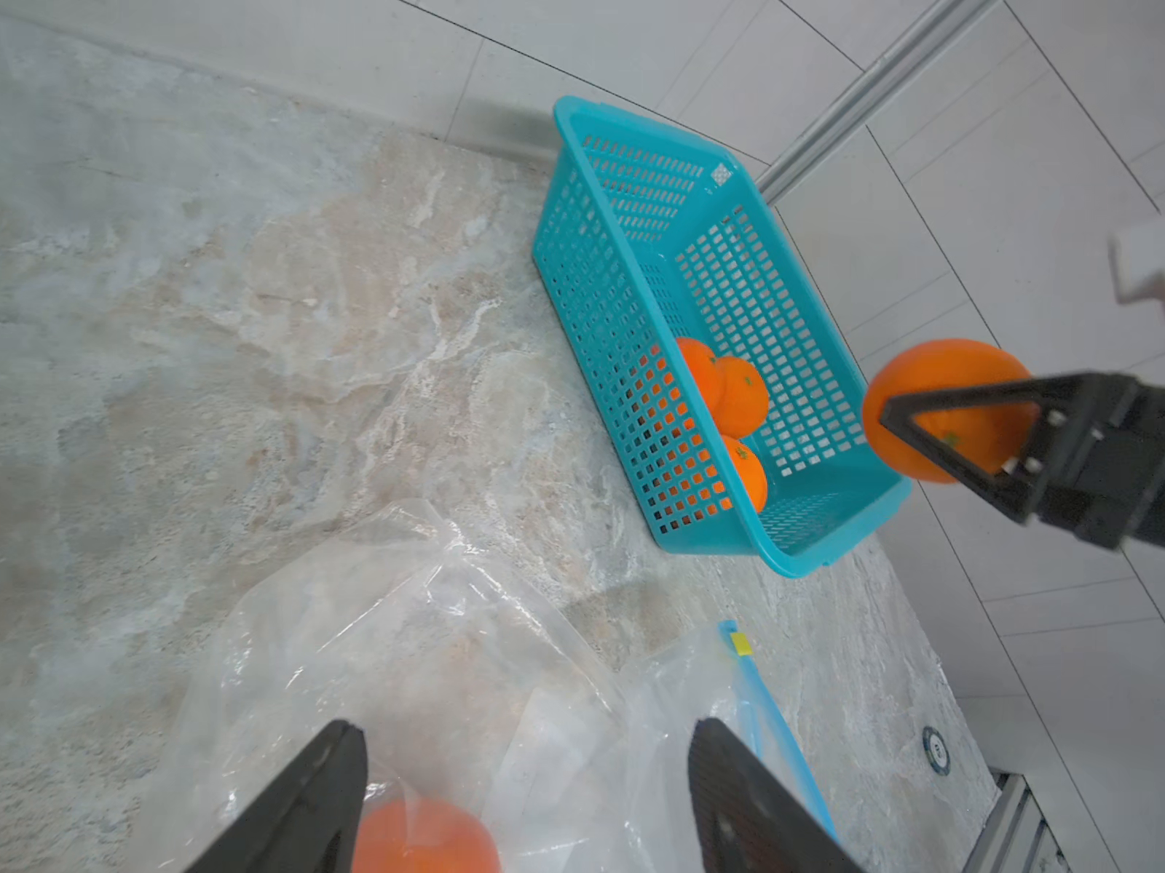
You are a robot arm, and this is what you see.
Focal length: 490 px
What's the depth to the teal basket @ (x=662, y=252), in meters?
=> around 0.551 meters
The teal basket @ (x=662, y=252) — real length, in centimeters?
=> around 35.1 centimeters
